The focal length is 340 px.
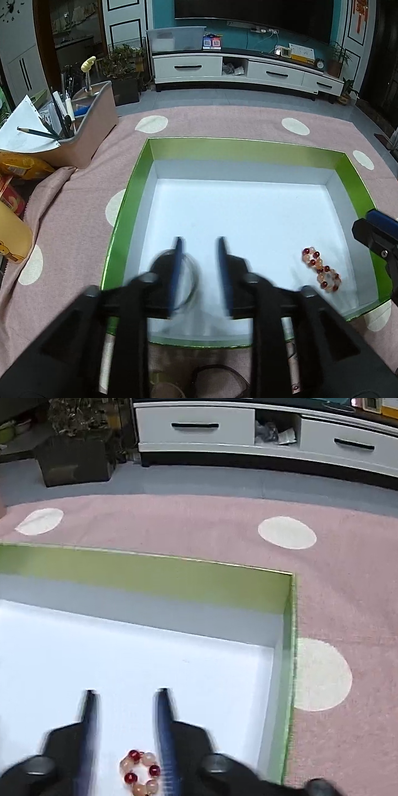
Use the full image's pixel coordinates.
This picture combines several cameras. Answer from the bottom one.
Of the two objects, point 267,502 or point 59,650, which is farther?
point 267,502

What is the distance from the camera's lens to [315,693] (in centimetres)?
23.2

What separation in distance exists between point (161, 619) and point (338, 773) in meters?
0.174

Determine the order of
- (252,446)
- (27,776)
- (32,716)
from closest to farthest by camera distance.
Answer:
(27,776), (32,716), (252,446)

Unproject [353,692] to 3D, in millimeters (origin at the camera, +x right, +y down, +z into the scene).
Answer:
(120, 69, 232)

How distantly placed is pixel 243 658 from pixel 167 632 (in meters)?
0.064

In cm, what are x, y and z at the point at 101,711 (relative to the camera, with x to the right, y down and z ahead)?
(-6.5, 7.8, 21.4)

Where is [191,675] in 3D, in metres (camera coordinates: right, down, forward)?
(-0.005, 0.056, 0.241)

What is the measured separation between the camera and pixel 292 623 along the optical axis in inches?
7.32

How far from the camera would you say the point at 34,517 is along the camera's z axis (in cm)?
42.5

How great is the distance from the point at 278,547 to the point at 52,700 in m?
0.279

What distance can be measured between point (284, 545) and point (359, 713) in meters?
0.210

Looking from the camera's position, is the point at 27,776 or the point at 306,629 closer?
the point at 27,776

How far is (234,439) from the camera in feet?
5.204

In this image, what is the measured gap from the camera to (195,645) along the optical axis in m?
0.261

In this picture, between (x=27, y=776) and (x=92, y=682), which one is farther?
(x=92, y=682)

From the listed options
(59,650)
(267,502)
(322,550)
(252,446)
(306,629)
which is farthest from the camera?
(252,446)

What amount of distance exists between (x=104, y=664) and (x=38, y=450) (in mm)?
1641

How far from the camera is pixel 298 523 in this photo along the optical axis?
1.345 feet

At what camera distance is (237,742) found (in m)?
0.201

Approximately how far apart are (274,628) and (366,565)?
0.597ft

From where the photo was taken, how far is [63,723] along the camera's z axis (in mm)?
205

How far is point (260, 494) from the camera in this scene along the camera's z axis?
4.851 ft
